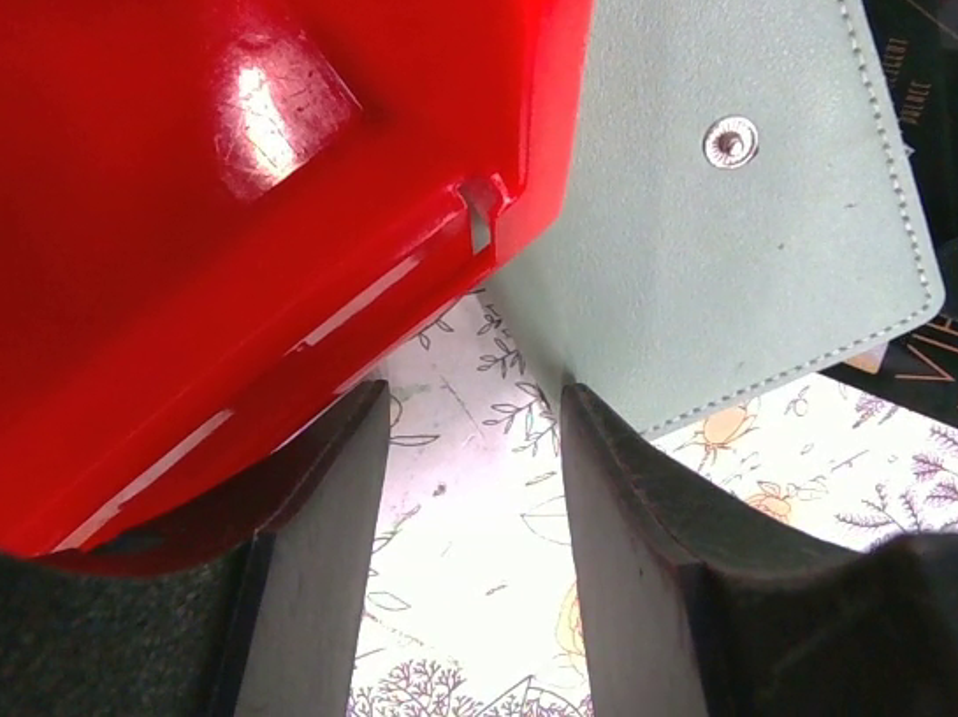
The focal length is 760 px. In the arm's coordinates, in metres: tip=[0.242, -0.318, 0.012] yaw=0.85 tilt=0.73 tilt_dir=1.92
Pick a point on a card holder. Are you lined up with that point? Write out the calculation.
Card holder: at (726, 267)
Going straight down, the gripper lands at: (456, 382)
Offset right in the picture ≈ 0.038 m
Offset up in the picture ≈ 0.028 m
Picture right, in the arm's axes = (cos(yaw), sin(yaw)) = (cos(0.85), sin(0.85)) = (0.660, 0.751)
Picture up, in the arm's axes = (-sin(yaw), cos(yaw)) = (-0.751, 0.660)
Move = offset right × picture right + offset up × picture up = 0.038 × (0.660, 0.751) + 0.028 × (-0.751, 0.660) = (0.004, 0.047) m
Goal = tip + move = (0.242, -0.318) + (0.004, 0.047) = (0.246, -0.271) m
Length of the move = √(0.004² + 0.047²) = 0.047 m
Lined up (within 0.02 m)? 0.047 ≥ 0.02, so no
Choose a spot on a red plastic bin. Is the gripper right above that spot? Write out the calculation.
Red plastic bin: at (148, 106)
Going straight down, the gripper lands at: (456, 382)
Offset right in the picture ≈ -0.054 m
Offset up in the picture ≈ 0.056 m
Picture right, in the arm's axes = (cos(yaw), sin(yaw)) = (cos(0.85), sin(0.85)) = (0.660, 0.751)
Picture up, in the arm's axes = (-sin(yaw), cos(yaw)) = (-0.751, 0.660)
Move = offset right × picture right + offset up × picture up = -0.054 × (0.660, 0.751) + 0.056 × (-0.751, 0.660) = (-0.078, -0.004) m
Goal = tip + move = (0.242, -0.318) + (-0.078, -0.004) = (0.164, -0.322) m
Length of the move = √((-0.078)² + (-0.004)²) = 0.078 m
Lined up (within 0.02 m)? 0.078 ≥ 0.02, so no
